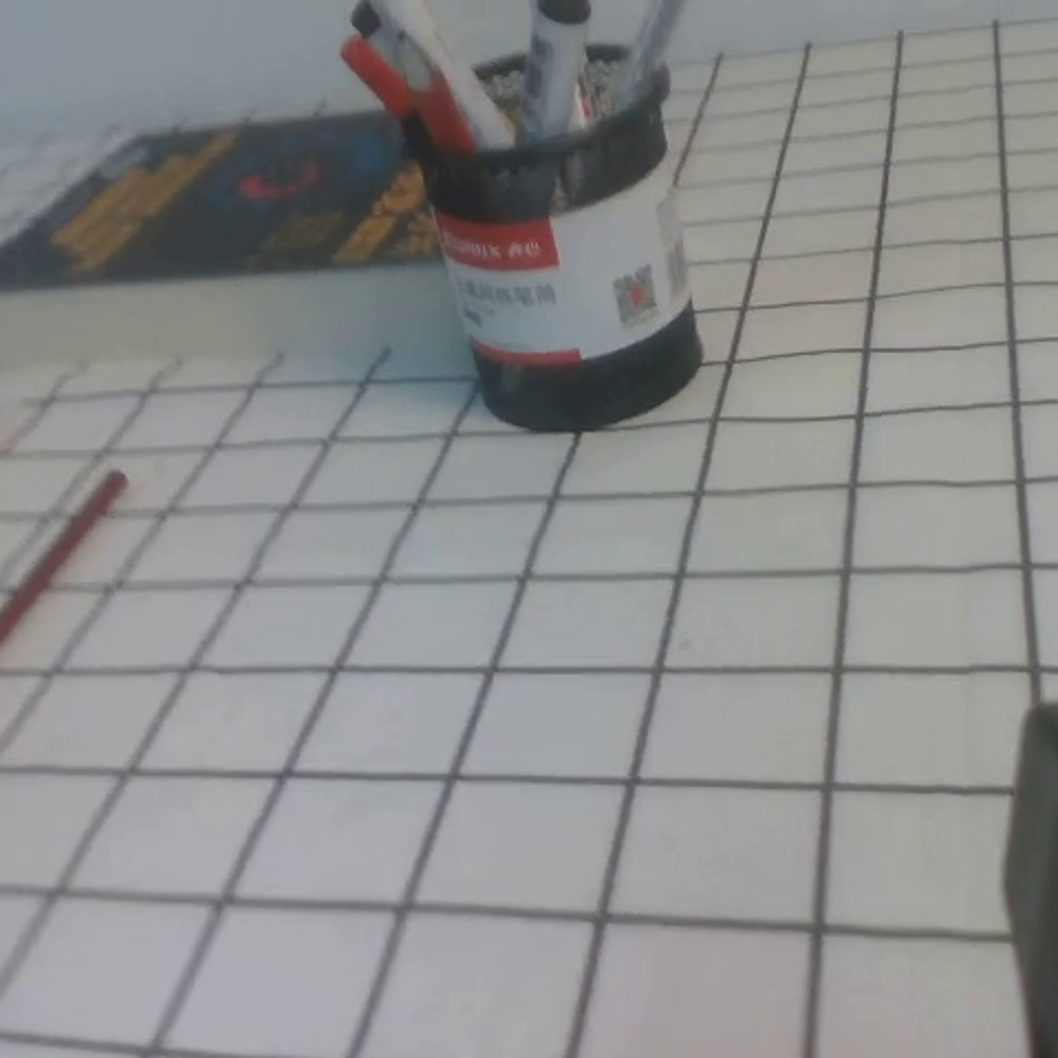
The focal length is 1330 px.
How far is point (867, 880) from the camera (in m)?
0.293
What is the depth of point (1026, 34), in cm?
67.8
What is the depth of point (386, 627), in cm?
39.8
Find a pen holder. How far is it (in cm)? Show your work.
Position in the image: (560, 230)
Edges: (450, 276), (676, 215)
Size in pixels = √((676 − 450)² + (276 − 215)²) = 234 px
Real size ≈ 7.7 cm
Depth = focal length × real size ÷ size in pixels = 1330 × 7.7 ÷ 234 = 43.8 cm
